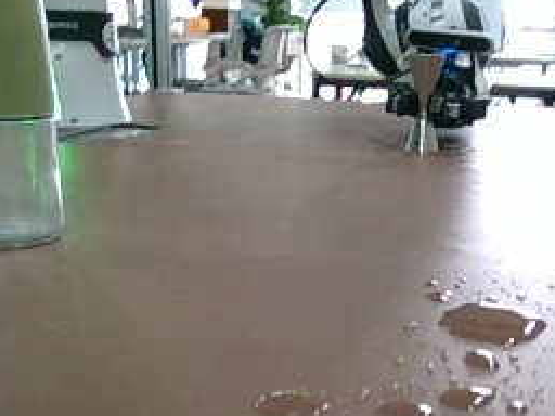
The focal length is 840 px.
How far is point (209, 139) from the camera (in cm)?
108.3
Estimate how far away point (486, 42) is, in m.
1.118
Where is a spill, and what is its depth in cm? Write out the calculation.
Pixel: (484, 321)
Opposite edges: (446, 312), (539, 335)
Size in pixels = √((539 - 446)² + (335 - 312)²) = 96 px
Physical size ≈ 5.4 cm
Depth = focal length × physical size / size in pixels = 840 × 5.4 / 96 = 47.2 cm
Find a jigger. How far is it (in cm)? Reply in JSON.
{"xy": [428, 66], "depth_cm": 102.6}
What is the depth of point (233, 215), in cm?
66.8
